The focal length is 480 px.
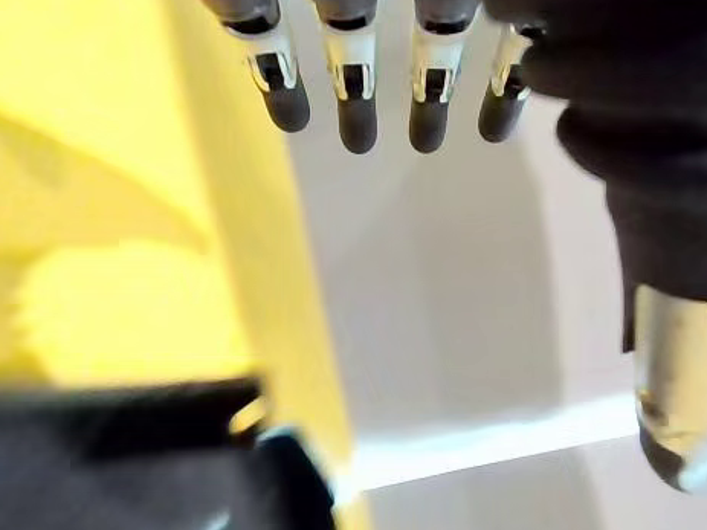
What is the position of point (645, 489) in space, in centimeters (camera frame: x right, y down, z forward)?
(42.6, 32.8, 66.0)

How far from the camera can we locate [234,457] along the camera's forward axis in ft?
0.558

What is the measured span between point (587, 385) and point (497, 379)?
135mm

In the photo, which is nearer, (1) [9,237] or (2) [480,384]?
(1) [9,237]

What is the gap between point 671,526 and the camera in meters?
0.646

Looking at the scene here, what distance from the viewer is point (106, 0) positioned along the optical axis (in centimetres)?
20.2

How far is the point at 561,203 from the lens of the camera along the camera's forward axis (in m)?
0.728

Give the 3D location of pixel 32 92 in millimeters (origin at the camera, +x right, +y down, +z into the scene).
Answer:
(-106, -56, 169)

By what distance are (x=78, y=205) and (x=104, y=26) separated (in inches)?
3.02

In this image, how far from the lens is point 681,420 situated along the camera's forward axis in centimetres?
16.8

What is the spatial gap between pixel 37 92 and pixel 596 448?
762mm

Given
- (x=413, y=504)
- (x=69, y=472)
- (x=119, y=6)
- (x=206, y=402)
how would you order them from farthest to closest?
(x=413, y=504), (x=119, y=6), (x=206, y=402), (x=69, y=472)

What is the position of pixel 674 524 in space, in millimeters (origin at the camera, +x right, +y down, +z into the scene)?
(464, 375, 646)

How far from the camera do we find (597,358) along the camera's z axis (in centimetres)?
69.8

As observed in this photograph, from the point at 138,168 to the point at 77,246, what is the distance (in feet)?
0.155

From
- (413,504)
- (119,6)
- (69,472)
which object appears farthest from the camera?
(413,504)

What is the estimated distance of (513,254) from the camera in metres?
0.727

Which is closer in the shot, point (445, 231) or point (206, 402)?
point (206, 402)

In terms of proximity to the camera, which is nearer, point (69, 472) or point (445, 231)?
point (69, 472)

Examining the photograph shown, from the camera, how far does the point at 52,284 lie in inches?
6.12

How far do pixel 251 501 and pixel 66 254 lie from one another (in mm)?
105

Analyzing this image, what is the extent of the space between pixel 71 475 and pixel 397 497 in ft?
2.158

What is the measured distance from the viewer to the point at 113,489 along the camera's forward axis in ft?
0.428
